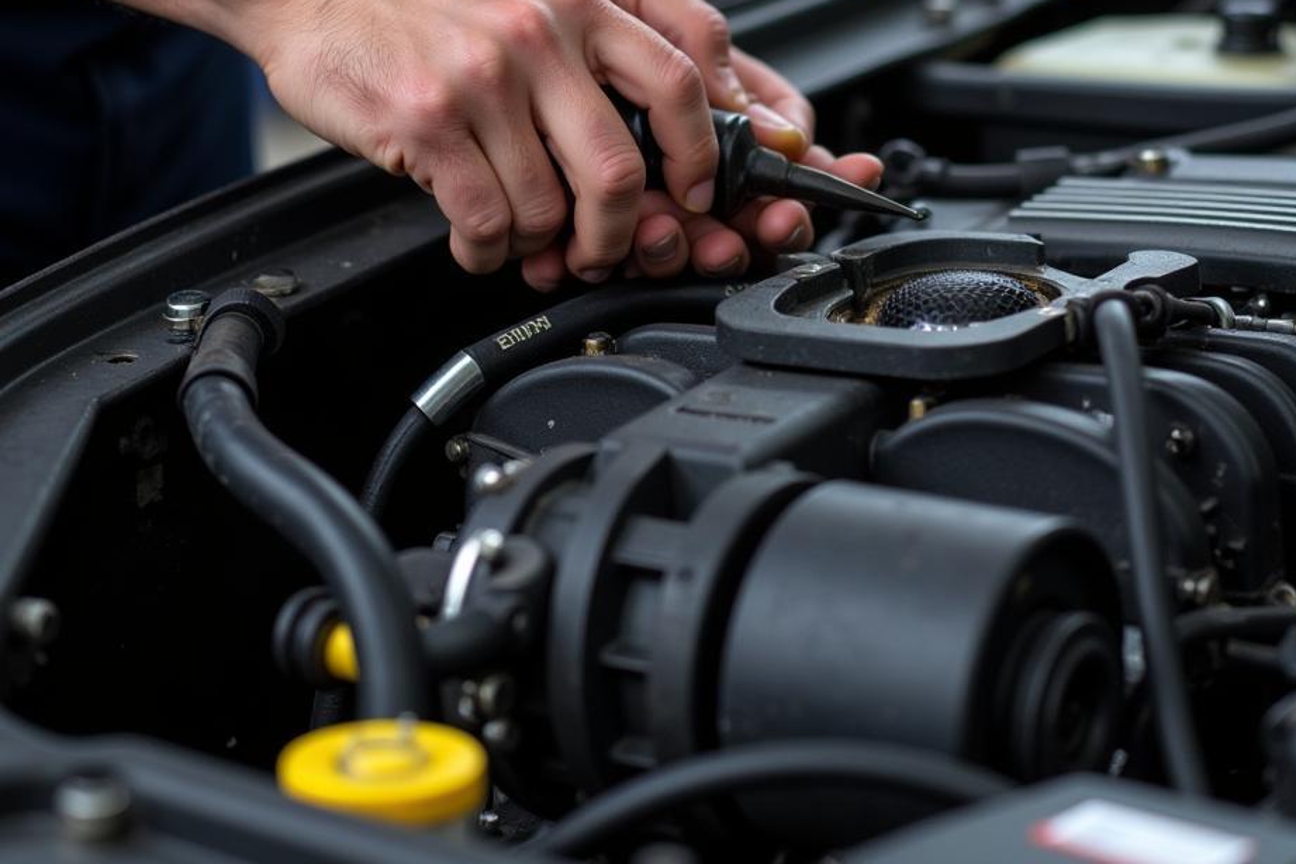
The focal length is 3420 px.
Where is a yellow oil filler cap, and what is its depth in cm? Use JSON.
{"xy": [386, 770], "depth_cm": 121.2}
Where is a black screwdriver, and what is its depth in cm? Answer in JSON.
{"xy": [757, 168], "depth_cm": 147.4}
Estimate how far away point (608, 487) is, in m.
1.301
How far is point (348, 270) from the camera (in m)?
1.465
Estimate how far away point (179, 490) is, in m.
1.397
